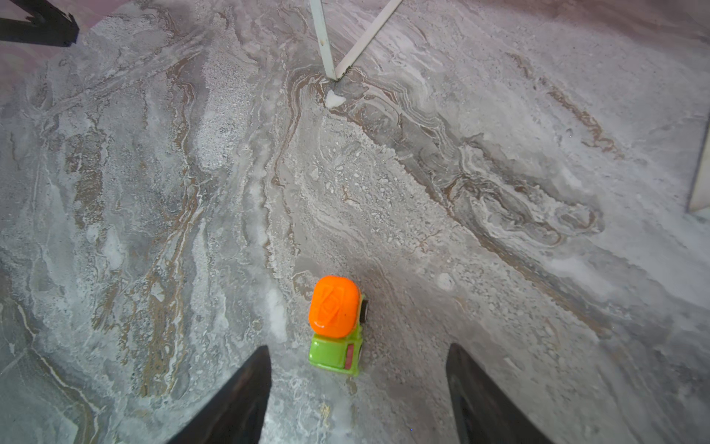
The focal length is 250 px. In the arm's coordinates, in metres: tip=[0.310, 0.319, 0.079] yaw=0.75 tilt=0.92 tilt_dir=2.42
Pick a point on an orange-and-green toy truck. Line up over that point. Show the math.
Orange-and-green toy truck: pixel (338, 304)
Where the gripper would land: (370, 355)
Offset right in the image: about -0.014 m
Offset up in the image: about 0.023 m
Image right, in the arm's axes = (cos(yaw), sin(yaw)) = (cos(0.75), sin(0.75)) = (0.732, 0.682)
Image up, in the arm's axes = (-sin(yaw), cos(yaw)) = (-0.682, 0.732)
Move = offset right * image right + offset up * image up = -0.014 * (0.732, 0.682) + 0.023 * (-0.682, 0.732) = (-0.026, 0.007) m
Goal = tip + move = (0.310, 0.319) + (-0.026, 0.007) = (0.284, 0.326) m
Length of the move = sqrt((-0.026)^2 + 0.007^2) = 0.027 m
Lined up before moving (within 0.02 m)? 0.027 >= 0.02, so no
